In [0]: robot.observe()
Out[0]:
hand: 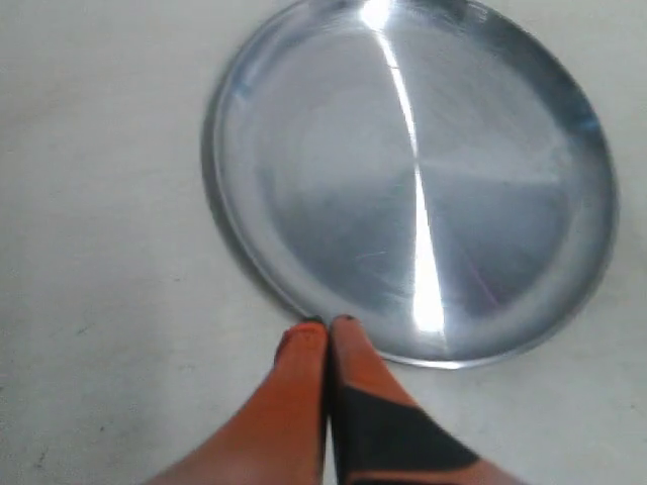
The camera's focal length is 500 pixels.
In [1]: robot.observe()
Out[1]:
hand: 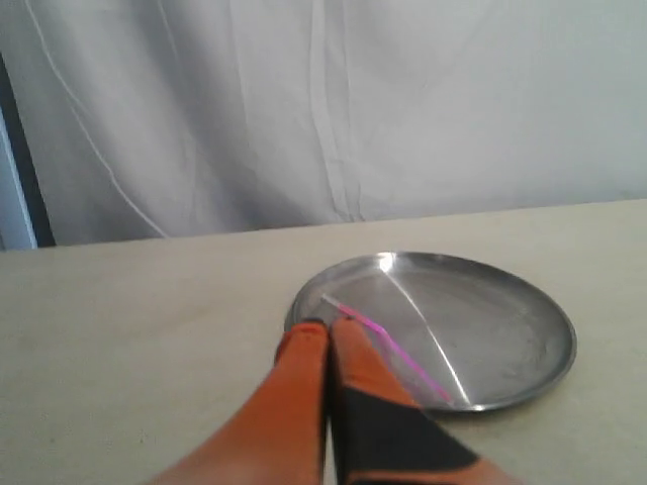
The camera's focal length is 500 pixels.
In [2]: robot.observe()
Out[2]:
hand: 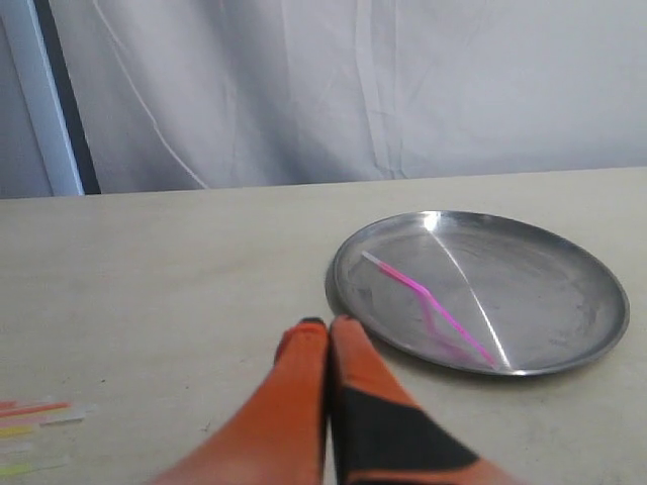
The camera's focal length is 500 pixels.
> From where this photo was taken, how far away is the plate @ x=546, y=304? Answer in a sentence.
The photo places the plate @ x=546, y=304 at a depth of 43.4 cm.
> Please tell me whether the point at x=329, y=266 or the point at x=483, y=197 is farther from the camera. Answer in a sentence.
Of the point at x=329, y=266 and the point at x=483, y=197, the one farther from the camera is the point at x=483, y=197.
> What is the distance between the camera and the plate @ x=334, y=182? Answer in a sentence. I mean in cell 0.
The camera is separated from the plate @ x=334, y=182 by 29.6 cm.
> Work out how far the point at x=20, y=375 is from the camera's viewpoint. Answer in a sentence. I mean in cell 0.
By my estimate, the point at x=20, y=375 is 24.0 cm from the camera.
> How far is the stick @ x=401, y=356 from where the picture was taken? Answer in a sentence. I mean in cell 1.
The camera depth at the stick @ x=401, y=356 is 43.1 cm.
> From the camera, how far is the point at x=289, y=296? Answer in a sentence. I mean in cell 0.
In camera coordinates, the point at x=289, y=296 has a depth of 26.6 cm.
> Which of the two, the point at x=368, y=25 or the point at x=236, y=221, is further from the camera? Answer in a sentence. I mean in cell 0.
When the point at x=368, y=25 and the point at x=236, y=221 are compared by camera distance, the farther is the point at x=368, y=25.
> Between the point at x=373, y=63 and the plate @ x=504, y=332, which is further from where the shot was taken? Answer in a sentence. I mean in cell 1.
In terms of distance to the camera, between the plate @ x=504, y=332 and the point at x=373, y=63 the larger belongs to the point at x=373, y=63.
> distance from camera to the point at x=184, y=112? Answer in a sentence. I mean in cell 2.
By my estimate, the point at x=184, y=112 is 67.4 cm from the camera.
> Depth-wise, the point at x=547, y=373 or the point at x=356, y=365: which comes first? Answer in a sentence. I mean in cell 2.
Weighing the point at x=547, y=373 against the point at x=356, y=365 for camera distance, the nearer is the point at x=356, y=365.
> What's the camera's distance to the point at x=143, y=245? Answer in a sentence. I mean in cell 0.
The point at x=143, y=245 is at a depth of 26.9 cm.
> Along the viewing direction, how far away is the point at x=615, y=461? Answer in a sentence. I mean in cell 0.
Relative to the camera, the point at x=615, y=461 sits at a depth of 27.0 cm.
